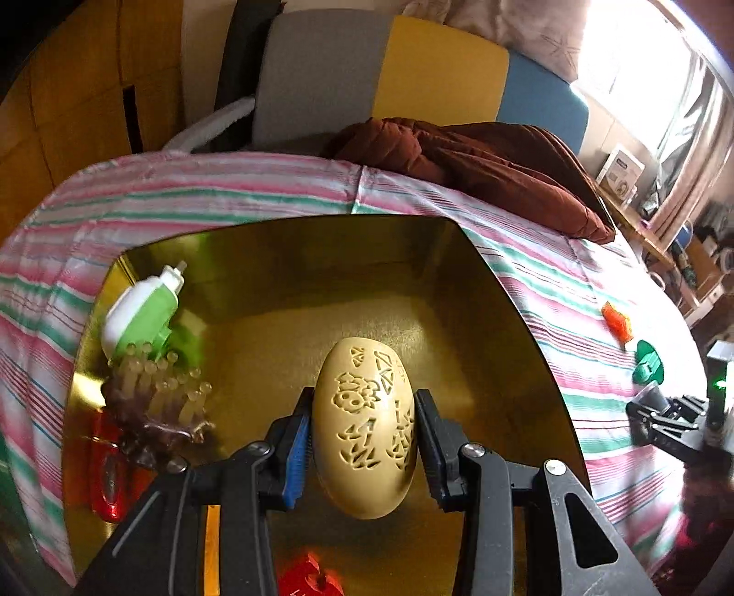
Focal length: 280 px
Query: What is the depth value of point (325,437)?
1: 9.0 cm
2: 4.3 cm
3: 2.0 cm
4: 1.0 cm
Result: 1
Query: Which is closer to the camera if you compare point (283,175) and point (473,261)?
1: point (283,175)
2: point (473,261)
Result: 2
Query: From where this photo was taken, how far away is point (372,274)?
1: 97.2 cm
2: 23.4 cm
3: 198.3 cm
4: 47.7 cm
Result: 2
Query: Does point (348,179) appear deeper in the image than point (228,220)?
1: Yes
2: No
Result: 1
